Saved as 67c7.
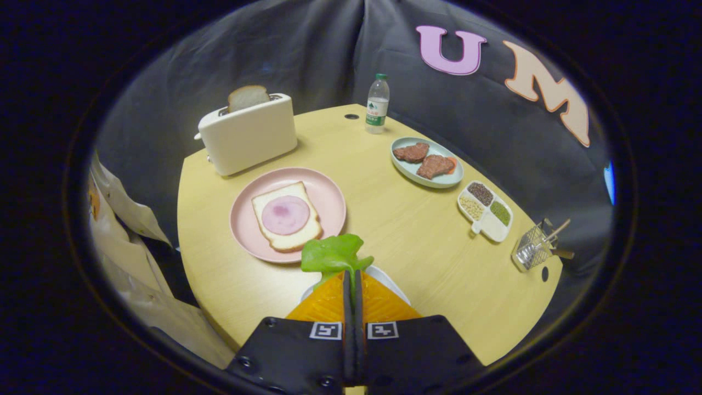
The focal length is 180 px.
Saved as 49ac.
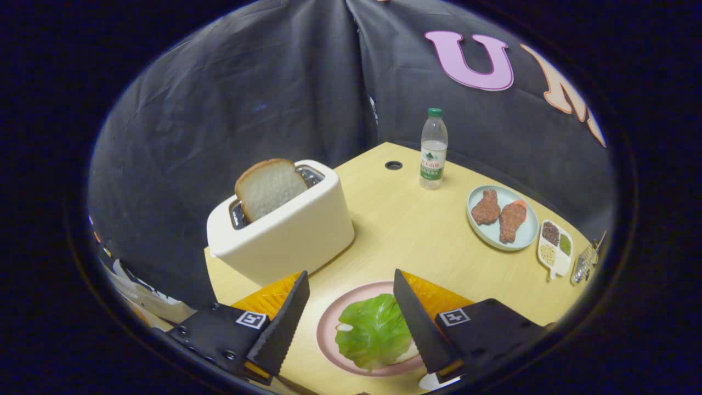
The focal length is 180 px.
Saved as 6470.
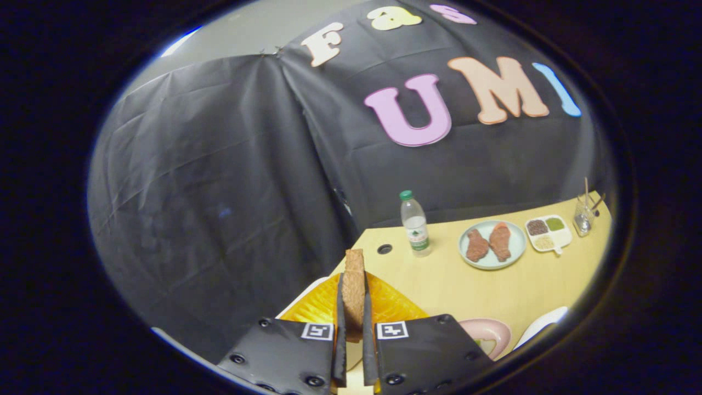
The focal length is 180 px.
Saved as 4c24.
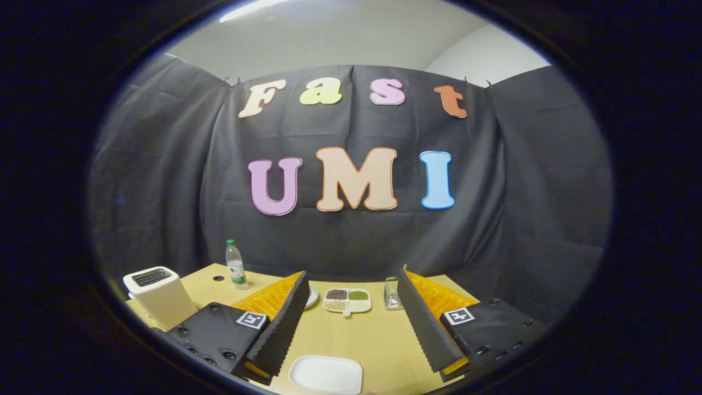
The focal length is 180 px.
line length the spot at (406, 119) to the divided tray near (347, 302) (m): 0.859
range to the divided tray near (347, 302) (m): 0.509
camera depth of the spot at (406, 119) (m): 0.691
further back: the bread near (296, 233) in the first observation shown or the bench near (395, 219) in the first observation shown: bench
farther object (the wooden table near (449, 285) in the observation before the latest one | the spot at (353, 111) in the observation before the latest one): spot at (353, 111) in the observation before the latest one
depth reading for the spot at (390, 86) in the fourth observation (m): 0.680
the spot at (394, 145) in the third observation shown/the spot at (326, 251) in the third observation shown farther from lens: spot at (326, 251) in the third observation shown
